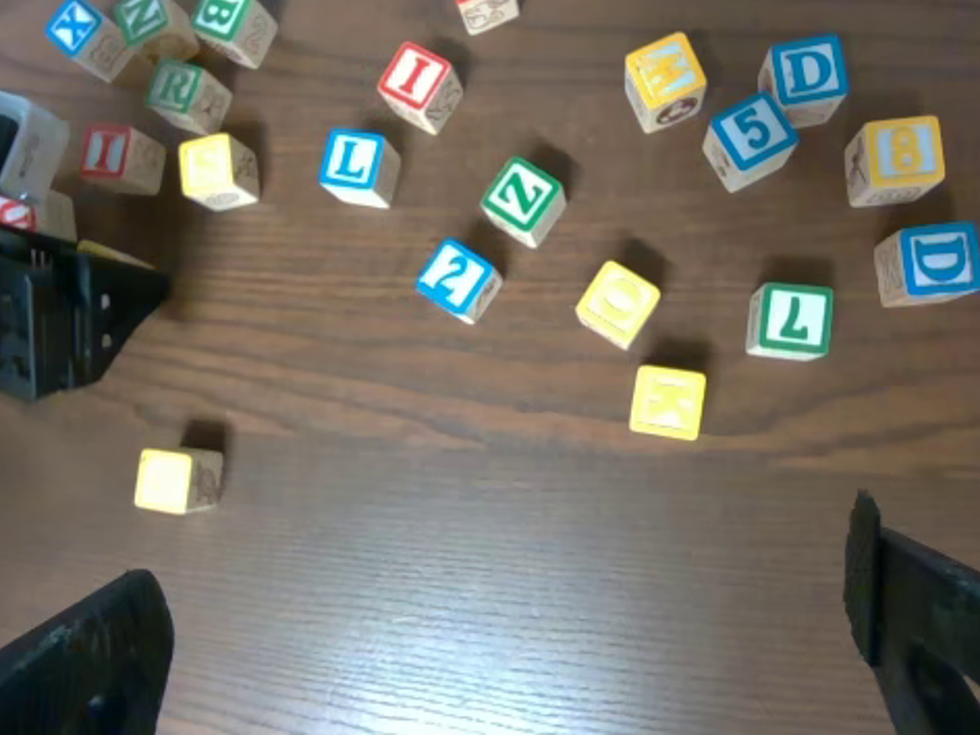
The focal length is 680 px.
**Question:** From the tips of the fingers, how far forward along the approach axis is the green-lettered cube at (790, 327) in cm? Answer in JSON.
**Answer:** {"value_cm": 20.7}

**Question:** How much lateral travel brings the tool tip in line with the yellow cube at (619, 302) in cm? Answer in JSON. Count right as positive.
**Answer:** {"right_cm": 6.1}

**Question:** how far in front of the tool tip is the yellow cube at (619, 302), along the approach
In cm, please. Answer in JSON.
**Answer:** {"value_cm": 22.5}

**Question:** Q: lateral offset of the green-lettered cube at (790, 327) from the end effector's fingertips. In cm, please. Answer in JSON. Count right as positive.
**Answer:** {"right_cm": 13.4}

